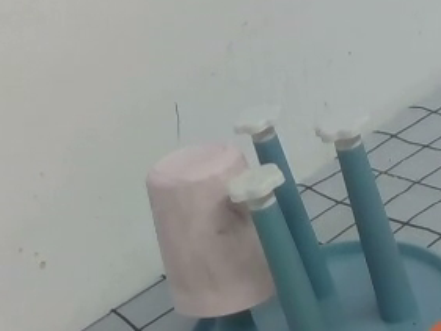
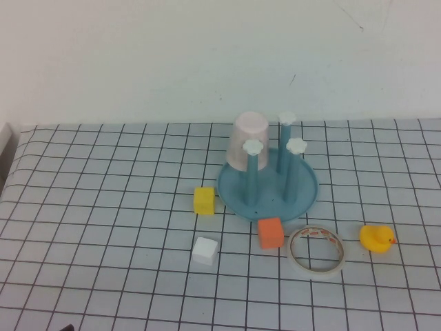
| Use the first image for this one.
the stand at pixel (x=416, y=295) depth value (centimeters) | 60.5 |
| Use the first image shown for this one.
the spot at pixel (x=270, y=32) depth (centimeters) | 79.9 |
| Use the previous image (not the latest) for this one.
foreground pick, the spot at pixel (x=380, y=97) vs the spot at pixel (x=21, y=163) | spot at pixel (x=21, y=163) |
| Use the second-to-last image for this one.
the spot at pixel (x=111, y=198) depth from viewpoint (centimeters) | 74.2 |
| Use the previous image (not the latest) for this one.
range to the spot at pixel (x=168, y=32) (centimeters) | 74.2 |
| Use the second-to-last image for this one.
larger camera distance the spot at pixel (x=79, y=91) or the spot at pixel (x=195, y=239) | spot at pixel (x=79, y=91) |
